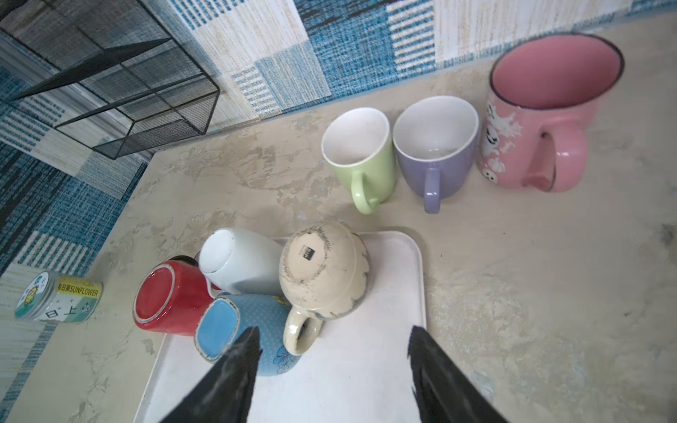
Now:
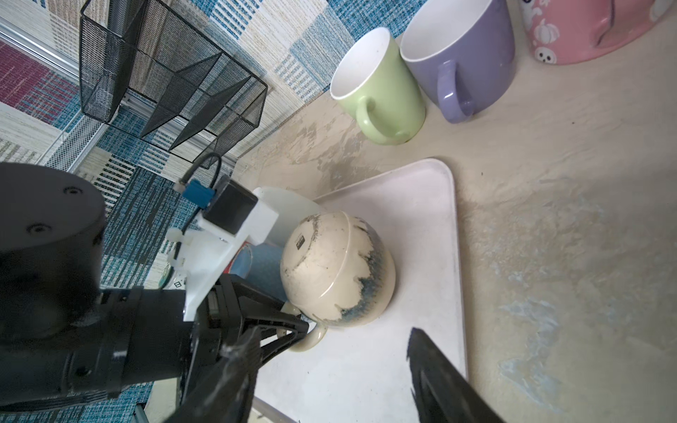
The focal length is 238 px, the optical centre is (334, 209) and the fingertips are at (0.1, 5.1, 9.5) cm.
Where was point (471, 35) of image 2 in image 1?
[456, 156]
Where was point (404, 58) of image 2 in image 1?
[397, 148]
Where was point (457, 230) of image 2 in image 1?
[424, 301]
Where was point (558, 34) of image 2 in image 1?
[504, 170]
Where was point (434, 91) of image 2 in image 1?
[419, 184]
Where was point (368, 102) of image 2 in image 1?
[362, 176]
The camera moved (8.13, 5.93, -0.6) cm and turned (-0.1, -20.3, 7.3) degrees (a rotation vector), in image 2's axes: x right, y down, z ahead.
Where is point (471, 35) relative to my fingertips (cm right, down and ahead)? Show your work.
Match in image 1: (456, 156)
Lens distortion: small
With the camera's turn undone = (456, 156) rotated by (0.1, 20.3, -7.3) degrees = (581, 113)
Shift in x = 581 − 471 = 110 px
Pixels from centre = 581 − 334 = 247 px
Depth = (focal length × move right − pixels from centre × move ahead) / shift = (238 × 8.13 − 247 × (-0.6)) / 110 = (1934.94 − (-148.2)) / 110 = 2083.14 / 110 = 18.9 cm
Right of the camera ≈ 10.9 cm
Down from the camera ≈ -12.9 cm
From the fingertips = (right, down, depth) − fingertips = (10.9, -12.9, 18.9) − (0.1, 5.1, 9.5) = (10.8, -18.0, 9.4) cm
Between the fingers? no
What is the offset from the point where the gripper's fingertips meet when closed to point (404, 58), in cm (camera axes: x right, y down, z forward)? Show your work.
Match in image 1: (397, 148)
Lens distortion: small
With the camera's turn undone = (397, 148) rotated by (0.1, 20.3, -7.3) degrees = (491, 122)
Shift in x = 491 − 404 = 87 px
Pixels from centre = 491 − 334 = 157 px
Depth = (focal length × move right − pixels from centre × move ahead) / shift = (238 × 8.13 − 157 × (-0.6)) / 87 = (1934.94 − (-94.2)) / 87 = 2029.14 / 87 = 23.3 cm
Right of the camera ≈ 6.9 cm
Down from the camera ≈ -13.8 cm
From the fingertips = (right, down, depth) − fingertips = (6.9, -13.8, 23.3) − (0.1, 5.1, 9.5) = (6.8, -18.9, 13.8) cm
Between the fingers? no
